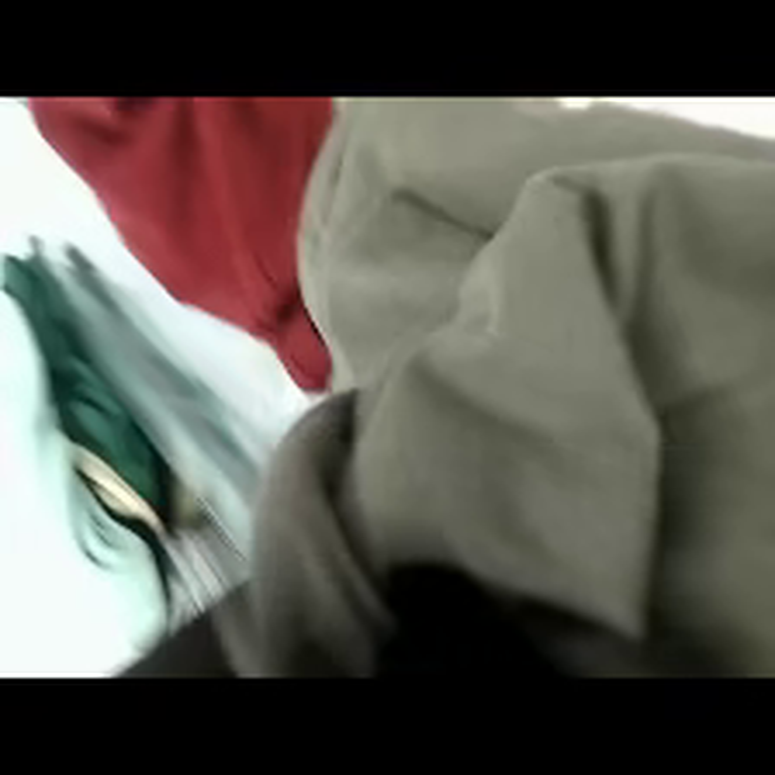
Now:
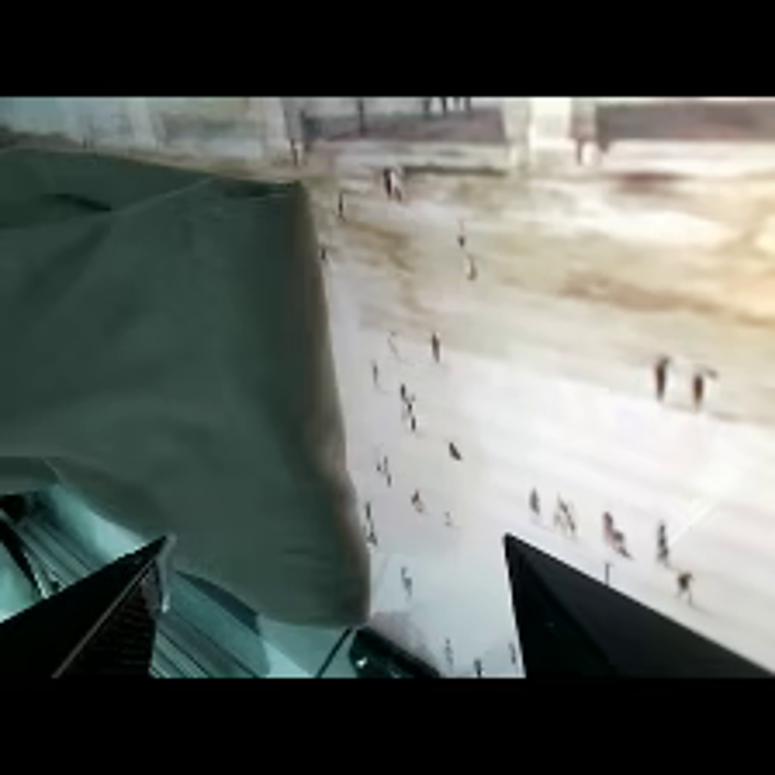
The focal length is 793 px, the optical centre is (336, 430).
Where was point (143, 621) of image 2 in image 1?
on the gripper
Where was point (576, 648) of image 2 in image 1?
on the gripper
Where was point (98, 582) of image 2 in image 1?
on the gripper
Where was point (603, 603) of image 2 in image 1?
on the gripper
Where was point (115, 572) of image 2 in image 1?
on the gripper
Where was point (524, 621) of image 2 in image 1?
on the gripper
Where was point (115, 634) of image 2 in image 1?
on the gripper
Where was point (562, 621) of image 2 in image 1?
on the gripper
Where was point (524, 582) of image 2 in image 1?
on the gripper
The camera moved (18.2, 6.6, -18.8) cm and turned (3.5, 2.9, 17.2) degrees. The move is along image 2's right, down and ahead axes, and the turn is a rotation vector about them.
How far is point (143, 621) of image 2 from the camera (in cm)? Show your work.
Same point in image 1: it moves with the camera, so can't triangulate
Estimated depth ≈ 17.7 cm
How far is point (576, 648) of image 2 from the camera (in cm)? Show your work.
Same point in image 1: it moves with the camera, so can't triangulate
Estimated depth ≈ 15.1 cm
